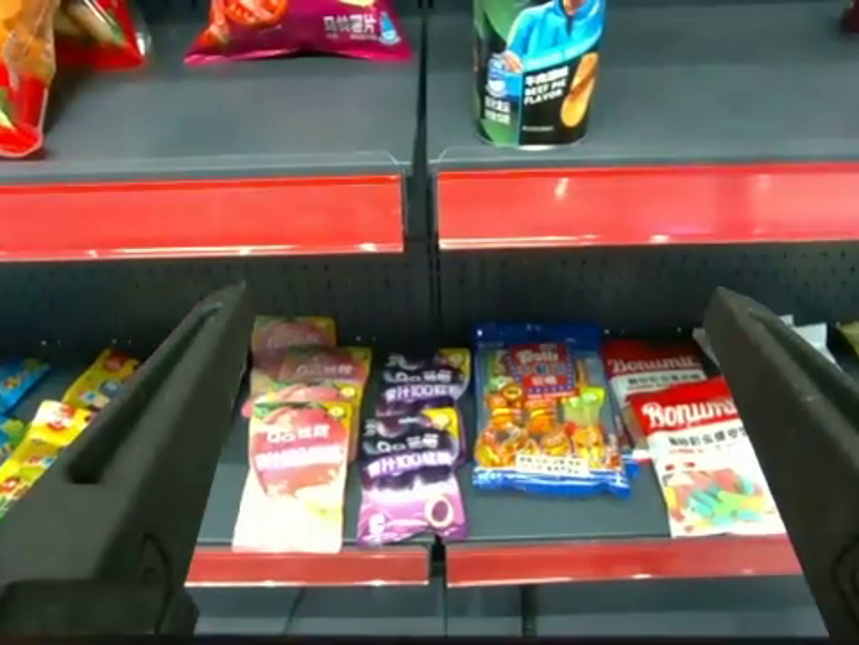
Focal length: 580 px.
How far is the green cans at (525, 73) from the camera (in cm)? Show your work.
Actual span ≈ 6.2 cm
Endpoints: (476, 73), (596, 73)
Apparent span = 596 - 476 = 120 px
Distance from the camera = focal length * actual span / apparent span = 580 * 6.2 / 120 = 30.0 cm
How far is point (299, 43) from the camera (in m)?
0.428
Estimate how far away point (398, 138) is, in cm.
32.5
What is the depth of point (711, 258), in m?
0.717
